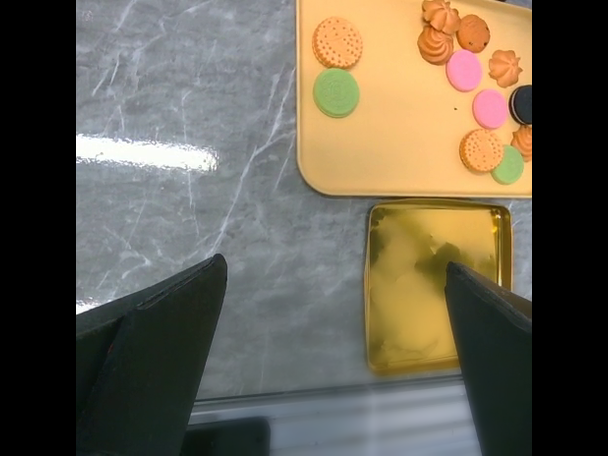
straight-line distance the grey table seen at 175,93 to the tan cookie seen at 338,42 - 0.154 m
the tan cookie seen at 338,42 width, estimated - 0.049 m
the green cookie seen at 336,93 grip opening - 0.044 m
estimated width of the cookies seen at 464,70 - 0.041 m
